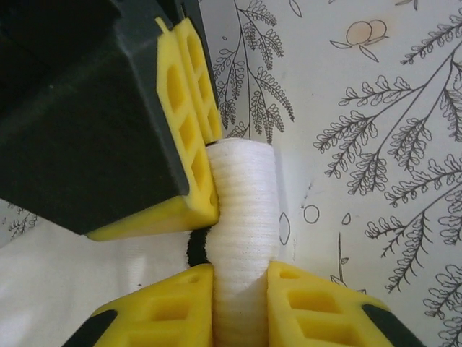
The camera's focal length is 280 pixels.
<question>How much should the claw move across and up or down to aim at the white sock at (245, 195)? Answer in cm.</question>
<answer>Move the gripper 0.2 cm right and 2.7 cm up.</answer>
